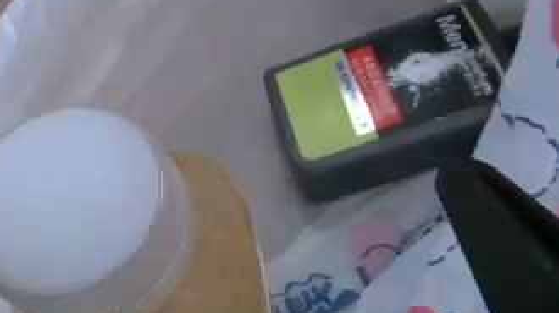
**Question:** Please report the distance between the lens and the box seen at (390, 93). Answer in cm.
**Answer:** 25.3 centimeters

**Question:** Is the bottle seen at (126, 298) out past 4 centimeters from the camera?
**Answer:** yes

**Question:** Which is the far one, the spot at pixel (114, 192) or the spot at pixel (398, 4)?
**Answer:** the spot at pixel (398, 4)

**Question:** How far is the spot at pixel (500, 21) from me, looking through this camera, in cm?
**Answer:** 27.7 centimeters

